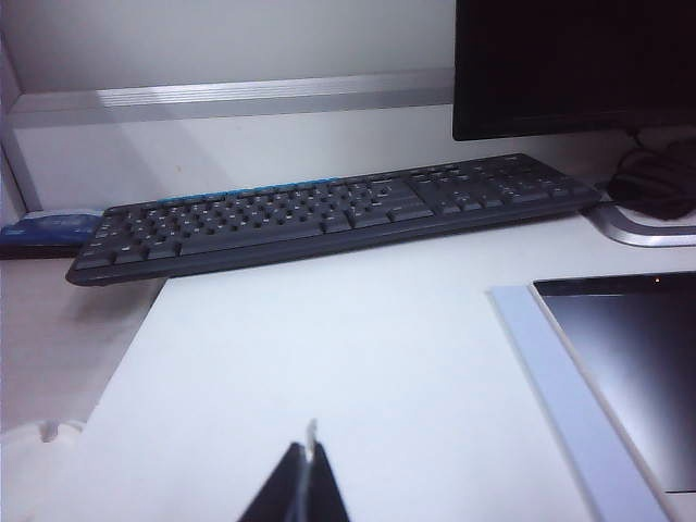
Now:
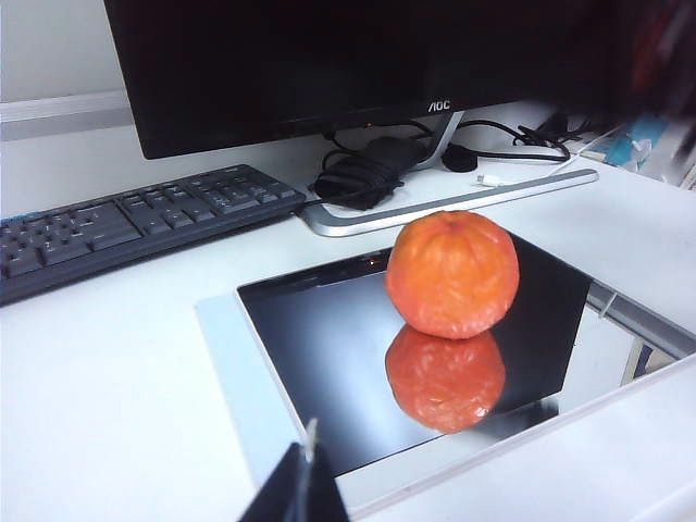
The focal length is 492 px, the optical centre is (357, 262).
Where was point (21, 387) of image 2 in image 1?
[341, 332]
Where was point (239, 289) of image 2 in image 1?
[536, 284]
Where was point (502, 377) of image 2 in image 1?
out of view
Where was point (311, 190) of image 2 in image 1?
[601, 190]
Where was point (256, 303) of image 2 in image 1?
[553, 302]
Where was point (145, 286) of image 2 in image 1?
[434, 262]
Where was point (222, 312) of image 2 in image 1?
[517, 304]
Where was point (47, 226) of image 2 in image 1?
[349, 192]
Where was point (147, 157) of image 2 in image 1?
[456, 138]
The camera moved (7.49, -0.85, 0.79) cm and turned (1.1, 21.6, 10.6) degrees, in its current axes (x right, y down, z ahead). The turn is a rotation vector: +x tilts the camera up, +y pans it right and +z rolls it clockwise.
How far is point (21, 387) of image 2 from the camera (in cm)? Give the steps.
Match in image 1: (341, 332)
Lens distortion: small
With the camera's turn undone = (341, 332) rotated by (-1.1, -21.6, -10.6) degrees = (160, 368)
Disparity in x = 160 - 21 = 139 px
Pixels from centre = 160 - 357 = -197 px
Depth = (focal length * move right - pixels from centre * move ahead) / disparity = (492 * 7.49 - (-197) * 0.79) / 139 = (3685.08 - (-155.63)) / 139 = 3840.71 / 139 = 27.6 cm
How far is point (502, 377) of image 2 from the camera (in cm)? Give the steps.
Match in image 1: out of view, so can't triangulate
Depth: about 27.1 cm
